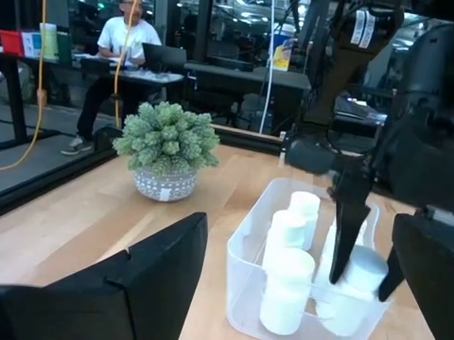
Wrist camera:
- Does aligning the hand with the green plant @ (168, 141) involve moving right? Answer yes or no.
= No
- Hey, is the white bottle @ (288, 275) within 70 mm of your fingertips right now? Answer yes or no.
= No
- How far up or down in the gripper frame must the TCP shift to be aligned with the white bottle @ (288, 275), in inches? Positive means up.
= -4.1
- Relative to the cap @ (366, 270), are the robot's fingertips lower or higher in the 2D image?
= Higher
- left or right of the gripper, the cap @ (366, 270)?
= right
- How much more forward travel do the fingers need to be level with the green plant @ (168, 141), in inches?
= 12.0
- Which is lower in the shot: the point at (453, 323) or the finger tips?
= The point at (453, 323)
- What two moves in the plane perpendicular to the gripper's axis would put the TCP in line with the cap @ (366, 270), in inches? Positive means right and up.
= (2.8, -3.9)
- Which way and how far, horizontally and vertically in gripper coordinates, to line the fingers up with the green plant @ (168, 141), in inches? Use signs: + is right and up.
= (-5.4, -1.8)
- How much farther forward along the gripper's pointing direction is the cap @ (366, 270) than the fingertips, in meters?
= 0.103
